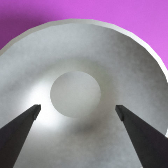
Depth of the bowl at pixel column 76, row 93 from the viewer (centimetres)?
17.9 cm
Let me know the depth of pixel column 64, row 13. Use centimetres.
15.1 cm
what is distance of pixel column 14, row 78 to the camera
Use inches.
5.3 in
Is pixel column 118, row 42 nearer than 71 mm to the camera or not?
No
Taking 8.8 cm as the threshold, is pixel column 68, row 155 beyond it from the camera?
Yes
